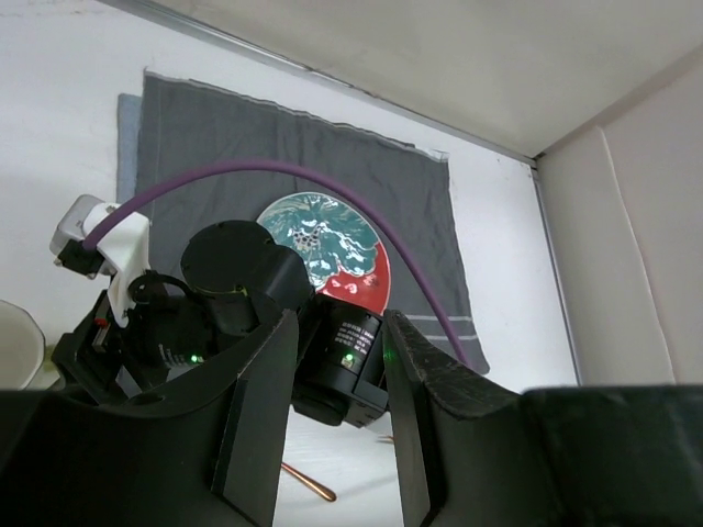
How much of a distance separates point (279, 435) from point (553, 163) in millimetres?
1072

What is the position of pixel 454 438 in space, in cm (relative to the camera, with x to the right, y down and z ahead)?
(1.1, 1.8, 4.7)

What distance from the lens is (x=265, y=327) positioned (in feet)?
0.398

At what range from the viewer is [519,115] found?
896 millimetres

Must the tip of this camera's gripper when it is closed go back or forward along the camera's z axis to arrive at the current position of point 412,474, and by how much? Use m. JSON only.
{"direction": "back", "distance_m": 0.072}

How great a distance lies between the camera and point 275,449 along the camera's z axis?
0.110 m

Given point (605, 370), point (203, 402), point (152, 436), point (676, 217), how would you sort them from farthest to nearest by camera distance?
point (605, 370), point (676, 217), point (203, 402), point (152, 436)

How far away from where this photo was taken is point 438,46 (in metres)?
0.717

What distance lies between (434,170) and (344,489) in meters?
0.556

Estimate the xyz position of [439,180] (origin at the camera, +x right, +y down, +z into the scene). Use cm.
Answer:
(15.9, -16.6, 80.0)

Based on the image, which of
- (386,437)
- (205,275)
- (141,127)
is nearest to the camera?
(205,275)

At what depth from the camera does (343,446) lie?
1.793 ft

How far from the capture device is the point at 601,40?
73.2cm

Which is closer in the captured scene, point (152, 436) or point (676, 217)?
point (152, 436)

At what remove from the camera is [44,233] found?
1.459 ft

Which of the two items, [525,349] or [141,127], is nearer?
[141,127]

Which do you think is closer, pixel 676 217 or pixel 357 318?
pixel 357 318

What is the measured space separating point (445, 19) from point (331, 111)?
22.8cm

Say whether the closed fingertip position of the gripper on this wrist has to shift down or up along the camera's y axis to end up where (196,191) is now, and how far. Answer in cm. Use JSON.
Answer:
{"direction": "up", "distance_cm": 11.5}

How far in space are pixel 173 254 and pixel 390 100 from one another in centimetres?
51.7

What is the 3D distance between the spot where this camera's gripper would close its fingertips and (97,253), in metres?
0.192

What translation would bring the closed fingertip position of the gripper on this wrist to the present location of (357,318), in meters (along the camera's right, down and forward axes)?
(0.008, 0.018, 0.149)

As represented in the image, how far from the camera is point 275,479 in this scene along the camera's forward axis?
0.110m

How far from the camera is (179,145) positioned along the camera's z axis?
0.551 m

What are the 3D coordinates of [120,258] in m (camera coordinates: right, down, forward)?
(-0.145, -0.007, 0.265)

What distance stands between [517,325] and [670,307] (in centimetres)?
27.5

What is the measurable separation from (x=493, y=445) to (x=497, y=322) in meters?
0.770
